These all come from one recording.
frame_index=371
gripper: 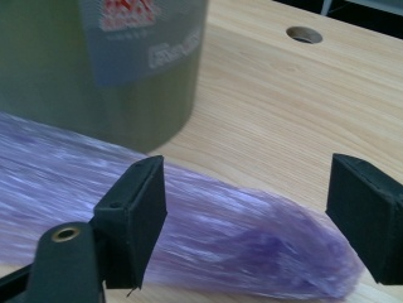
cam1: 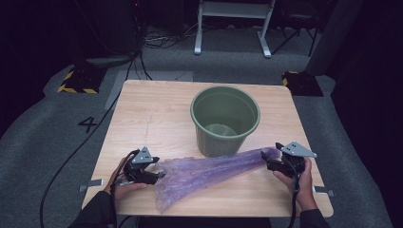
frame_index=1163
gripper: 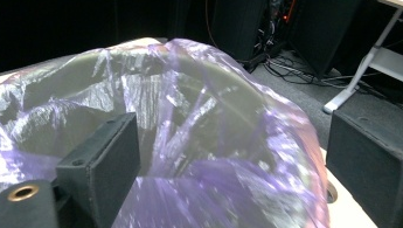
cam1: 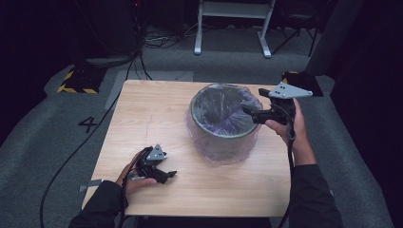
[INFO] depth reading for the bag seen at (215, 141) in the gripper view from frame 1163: 22.7 cm
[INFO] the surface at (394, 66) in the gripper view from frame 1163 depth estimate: 155.3 cm
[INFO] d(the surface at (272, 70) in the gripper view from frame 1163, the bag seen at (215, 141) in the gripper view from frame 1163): 177.5 cm
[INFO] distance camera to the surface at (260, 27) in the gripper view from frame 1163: 171.6 cm
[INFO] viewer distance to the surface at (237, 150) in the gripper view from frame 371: 21.3 cm
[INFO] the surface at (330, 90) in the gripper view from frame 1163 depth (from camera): 179.5 cm
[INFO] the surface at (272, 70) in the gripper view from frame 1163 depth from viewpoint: 188.5 cm
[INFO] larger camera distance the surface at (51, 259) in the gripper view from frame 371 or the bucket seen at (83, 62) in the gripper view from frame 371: the bucket seen at (83, 62) in the gripper view from frame 371
